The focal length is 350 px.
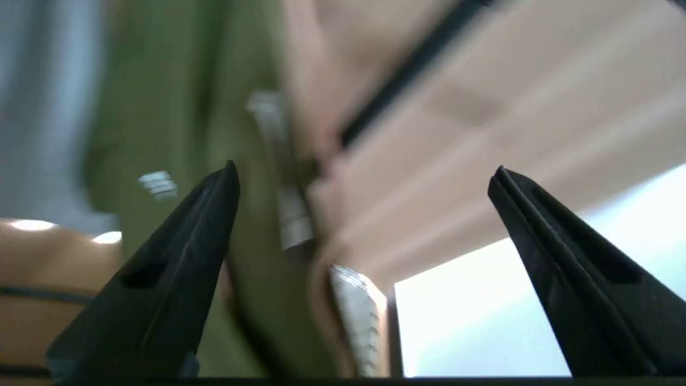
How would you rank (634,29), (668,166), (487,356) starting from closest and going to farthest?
(634,29), (668,166), (487,356)

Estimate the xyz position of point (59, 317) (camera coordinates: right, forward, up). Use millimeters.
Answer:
(-623, 758, -275)

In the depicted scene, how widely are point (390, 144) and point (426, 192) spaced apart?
0.222 meters

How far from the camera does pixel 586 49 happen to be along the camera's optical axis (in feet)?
1.512

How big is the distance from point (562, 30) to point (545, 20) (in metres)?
0.034

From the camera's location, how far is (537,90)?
0.529 meters

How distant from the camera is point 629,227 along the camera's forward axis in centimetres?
67.3

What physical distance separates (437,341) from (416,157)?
2.279 ft

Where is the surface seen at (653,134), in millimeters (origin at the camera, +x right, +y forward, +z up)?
(550, 607, 104)

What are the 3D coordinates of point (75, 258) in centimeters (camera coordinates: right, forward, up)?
(-63.0, 81.4, -15.5)

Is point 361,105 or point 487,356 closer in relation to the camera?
point 361,105

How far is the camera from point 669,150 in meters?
0.629

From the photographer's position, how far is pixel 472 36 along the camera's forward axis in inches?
17.18

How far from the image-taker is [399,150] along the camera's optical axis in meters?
0.666

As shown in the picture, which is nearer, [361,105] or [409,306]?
[361,105]

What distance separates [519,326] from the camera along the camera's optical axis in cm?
89.7

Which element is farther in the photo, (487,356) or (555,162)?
(487,356)

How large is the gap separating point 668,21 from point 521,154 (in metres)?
0.288

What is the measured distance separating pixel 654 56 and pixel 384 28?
393 mm

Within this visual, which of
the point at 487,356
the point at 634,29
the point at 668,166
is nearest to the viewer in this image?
the point at 634,29

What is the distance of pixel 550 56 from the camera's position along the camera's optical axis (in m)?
0.468

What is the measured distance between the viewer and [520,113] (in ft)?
1.886

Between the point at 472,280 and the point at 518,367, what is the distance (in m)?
0.253
